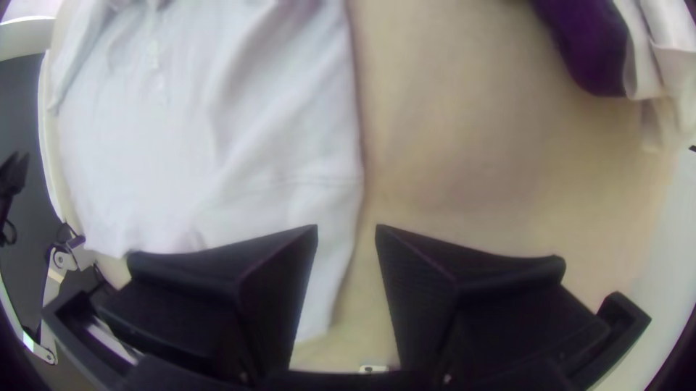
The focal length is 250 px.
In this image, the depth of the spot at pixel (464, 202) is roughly 12.5 cm.
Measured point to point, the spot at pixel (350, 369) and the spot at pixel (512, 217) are 21.0 cm apart.
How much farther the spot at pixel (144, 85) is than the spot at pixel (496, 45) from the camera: 4.9 cm.
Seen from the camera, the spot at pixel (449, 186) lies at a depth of 12.5 cm.
